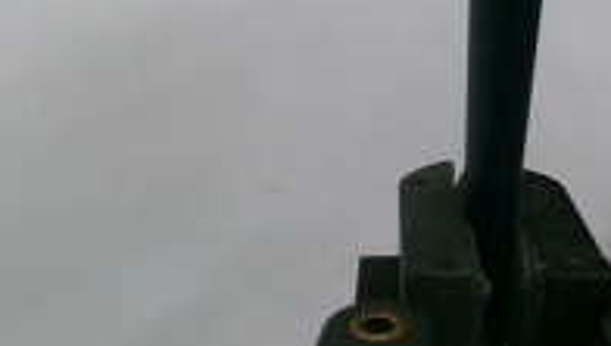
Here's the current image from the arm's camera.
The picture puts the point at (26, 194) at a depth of 19.5 centimeters.
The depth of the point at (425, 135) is 23.5 centimeters.
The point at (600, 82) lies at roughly 27.4 centimeters from the camera.
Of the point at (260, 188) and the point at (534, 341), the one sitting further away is the point at (260, 188).
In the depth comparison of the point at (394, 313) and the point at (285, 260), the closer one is the point at (394, 313).
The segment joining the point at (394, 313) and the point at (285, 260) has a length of 11.5 centimeters.
